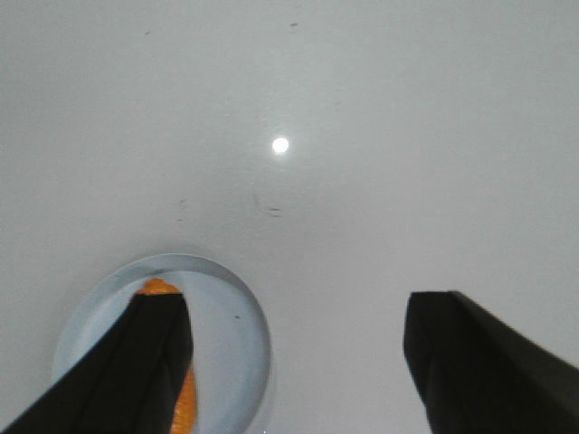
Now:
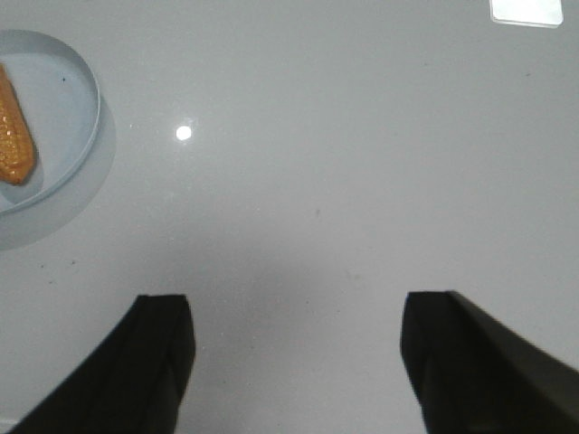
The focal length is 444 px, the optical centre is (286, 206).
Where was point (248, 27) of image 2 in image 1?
hidden
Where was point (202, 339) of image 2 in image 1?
out of view
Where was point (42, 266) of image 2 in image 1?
out of view
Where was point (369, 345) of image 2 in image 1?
out of view
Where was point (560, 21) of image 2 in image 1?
out of view
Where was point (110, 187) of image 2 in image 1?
out of view
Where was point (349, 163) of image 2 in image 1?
out of view
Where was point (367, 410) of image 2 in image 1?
out of view
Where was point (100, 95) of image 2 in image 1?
[272, 345]
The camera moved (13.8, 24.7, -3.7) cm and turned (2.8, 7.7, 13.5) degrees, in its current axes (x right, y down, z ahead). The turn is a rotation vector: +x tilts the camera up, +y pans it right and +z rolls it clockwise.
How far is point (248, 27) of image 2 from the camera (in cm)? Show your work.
Same point in image 1: hidden, so can't triangulate
Depth ≈ 44.9 cm
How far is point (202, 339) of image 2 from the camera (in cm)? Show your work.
Same point in image 1: out of view, so can't triangulate
Depth ≈ 33.7 cm
